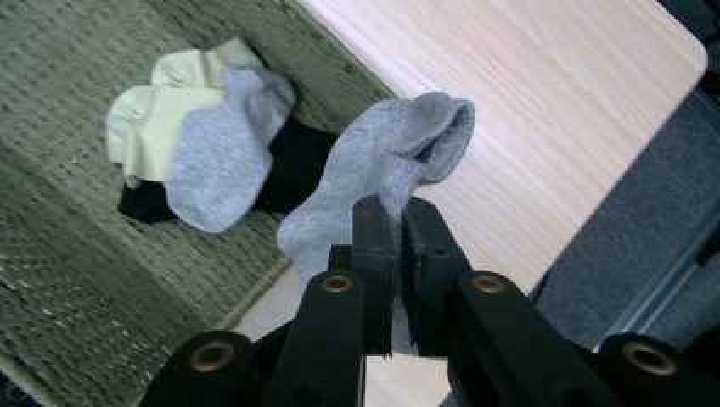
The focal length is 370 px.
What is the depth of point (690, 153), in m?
1.038
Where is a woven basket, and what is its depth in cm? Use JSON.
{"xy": [118, 284], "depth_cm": 31.1}
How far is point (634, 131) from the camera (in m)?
0.362
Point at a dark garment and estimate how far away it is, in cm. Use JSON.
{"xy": [301, 146], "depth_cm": 28.4}
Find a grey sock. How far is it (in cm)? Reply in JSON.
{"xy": [221, 165], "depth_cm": 26.7}
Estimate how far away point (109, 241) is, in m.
0.311
